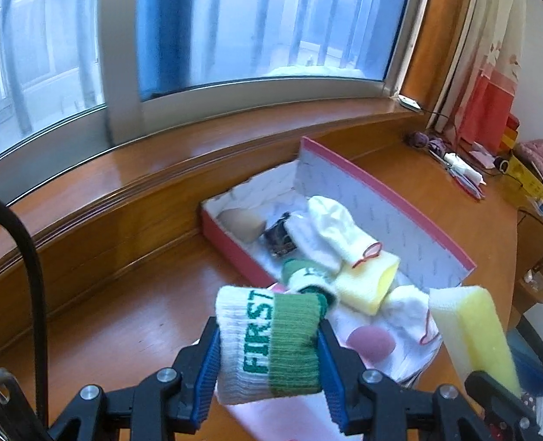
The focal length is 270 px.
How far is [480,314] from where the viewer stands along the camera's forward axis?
0.10 meters

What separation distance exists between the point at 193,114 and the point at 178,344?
28.1cm

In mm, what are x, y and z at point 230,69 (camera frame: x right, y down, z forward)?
(-58, -229, 348)

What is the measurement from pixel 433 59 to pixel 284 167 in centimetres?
65.2

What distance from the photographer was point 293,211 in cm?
36.3

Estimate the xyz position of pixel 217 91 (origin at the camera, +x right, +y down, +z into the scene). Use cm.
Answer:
(-7.2, -18.0, 32.8)

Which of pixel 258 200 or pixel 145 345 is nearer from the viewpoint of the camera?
pixel 145 345

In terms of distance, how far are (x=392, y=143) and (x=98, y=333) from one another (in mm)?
711

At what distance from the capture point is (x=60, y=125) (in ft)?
0.74

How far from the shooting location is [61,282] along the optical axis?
0.654ft

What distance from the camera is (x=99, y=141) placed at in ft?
0.90

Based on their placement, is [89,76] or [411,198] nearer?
[89,76]

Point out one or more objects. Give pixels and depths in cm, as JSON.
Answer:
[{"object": "pink box", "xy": [385, 204], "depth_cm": 29.5}]

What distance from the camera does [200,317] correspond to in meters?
0.24

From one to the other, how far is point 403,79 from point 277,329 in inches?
33.25

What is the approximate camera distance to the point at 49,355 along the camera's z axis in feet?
0.56

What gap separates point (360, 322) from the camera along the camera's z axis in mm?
251

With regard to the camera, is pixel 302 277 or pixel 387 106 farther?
pixel 387 106
